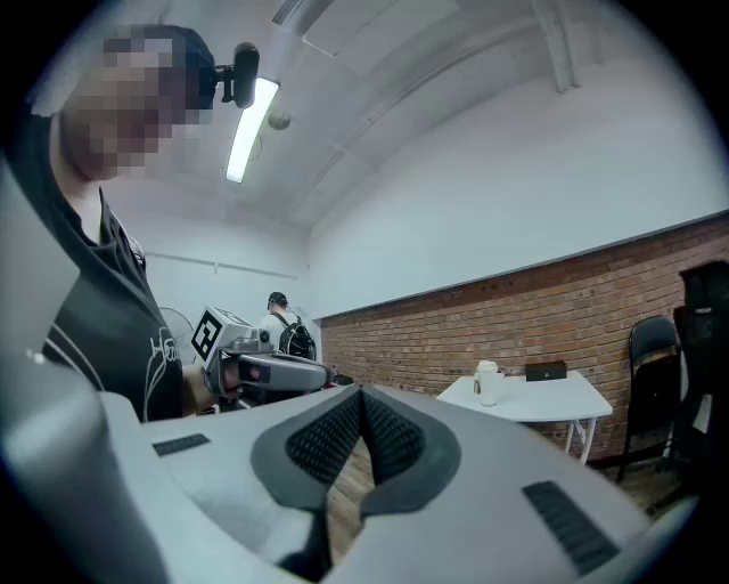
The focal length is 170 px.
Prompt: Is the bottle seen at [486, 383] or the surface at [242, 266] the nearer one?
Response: Depth-wise, of the bottle seen at [486, 383] and the surface at [242, 266], the nearer is the bottle seen at [486, 383].

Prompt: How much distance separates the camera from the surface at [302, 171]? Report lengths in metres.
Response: The range from the camera to the surface at [302, 171] is 1.825 metres.

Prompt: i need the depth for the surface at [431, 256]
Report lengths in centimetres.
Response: The camera sees the surface at [431, 256] at a depth of 127.4 centimetres.

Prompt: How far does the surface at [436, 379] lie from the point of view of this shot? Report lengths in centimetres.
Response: Relative to the camera, the surface at [436, 379] sits at a depth of 124.5 centimetres.

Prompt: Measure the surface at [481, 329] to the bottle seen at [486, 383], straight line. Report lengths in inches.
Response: From the surface at [481, 329] to the bottle seen at [486, 383] it is 22.4 inches.

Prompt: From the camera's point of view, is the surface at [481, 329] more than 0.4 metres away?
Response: yes

